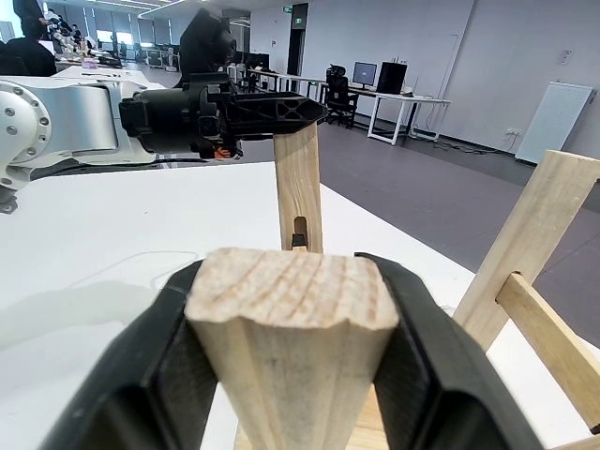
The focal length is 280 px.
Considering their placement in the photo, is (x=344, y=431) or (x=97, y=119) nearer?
(x=344, y=431)

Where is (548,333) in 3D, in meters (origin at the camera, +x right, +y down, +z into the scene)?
(0.152, 0.058, 0.173)

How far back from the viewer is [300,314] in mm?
63

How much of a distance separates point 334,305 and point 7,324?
0.384m

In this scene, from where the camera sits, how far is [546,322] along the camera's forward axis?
0.174 metres

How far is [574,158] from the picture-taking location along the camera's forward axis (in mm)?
165

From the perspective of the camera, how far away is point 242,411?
84mm

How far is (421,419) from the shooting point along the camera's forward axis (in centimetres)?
6.0

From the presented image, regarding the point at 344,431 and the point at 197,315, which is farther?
the point at 344,431

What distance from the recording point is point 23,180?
238 mm

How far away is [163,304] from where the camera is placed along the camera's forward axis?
70mm

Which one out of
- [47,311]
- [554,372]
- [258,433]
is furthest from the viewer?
[47,311]

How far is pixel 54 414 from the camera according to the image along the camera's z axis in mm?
225

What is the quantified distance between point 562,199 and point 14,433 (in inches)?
16.53

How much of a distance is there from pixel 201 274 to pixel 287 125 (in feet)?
0.462

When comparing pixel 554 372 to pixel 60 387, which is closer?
pixel 554 372

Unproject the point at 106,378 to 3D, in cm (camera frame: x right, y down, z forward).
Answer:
(-3.9, 2.8, 5.7)

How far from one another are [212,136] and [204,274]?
159 millimetres

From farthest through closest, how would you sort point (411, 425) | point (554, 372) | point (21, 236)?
1. point (21, 236)
2. point (554, 372)
3. point (411, 425)

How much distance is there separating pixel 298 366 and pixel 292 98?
170mm

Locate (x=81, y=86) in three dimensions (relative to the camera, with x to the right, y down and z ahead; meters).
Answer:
(-0.170, -0.118, 0.219)

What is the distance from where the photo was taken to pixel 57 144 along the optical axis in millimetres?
227

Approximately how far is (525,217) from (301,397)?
195mm
